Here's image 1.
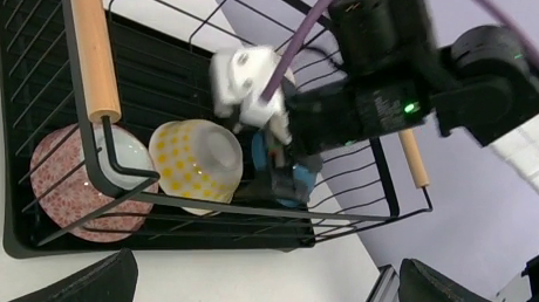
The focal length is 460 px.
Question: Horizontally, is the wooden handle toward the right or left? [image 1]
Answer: left

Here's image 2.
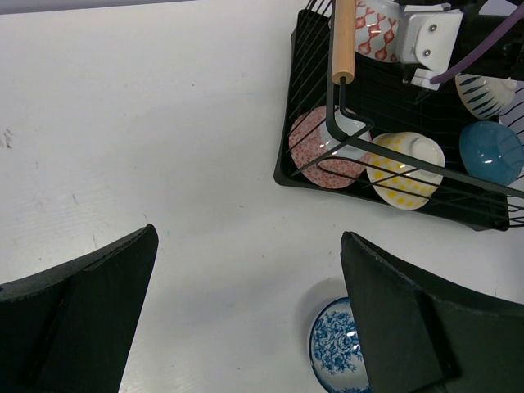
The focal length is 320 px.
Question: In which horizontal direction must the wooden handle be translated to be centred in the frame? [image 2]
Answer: left

